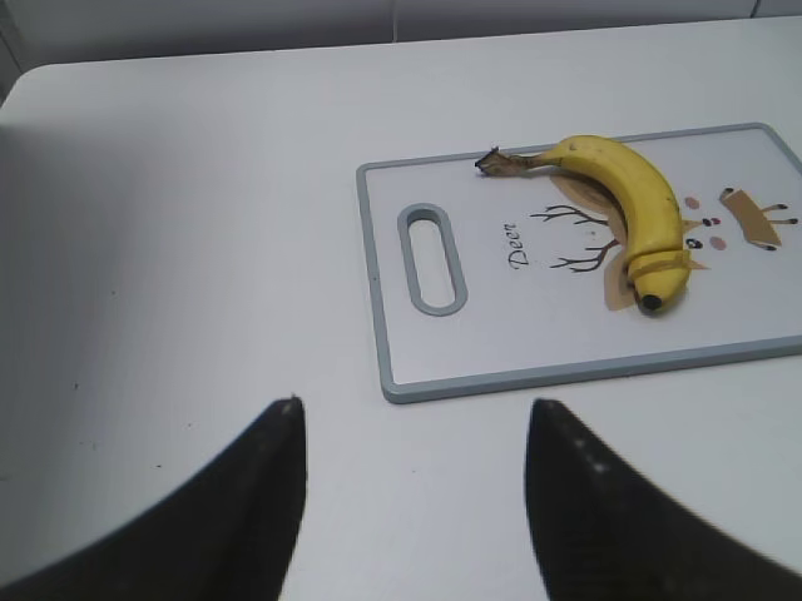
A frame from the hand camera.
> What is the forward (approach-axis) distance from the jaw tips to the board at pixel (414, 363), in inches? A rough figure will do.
approx. 10 inches
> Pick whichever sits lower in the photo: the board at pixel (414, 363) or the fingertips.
the fingertips
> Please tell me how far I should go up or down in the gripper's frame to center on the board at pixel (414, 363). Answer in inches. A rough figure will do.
5 inches down
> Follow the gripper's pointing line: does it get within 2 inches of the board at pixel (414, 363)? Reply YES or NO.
NO
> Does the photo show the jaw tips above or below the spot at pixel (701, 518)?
above
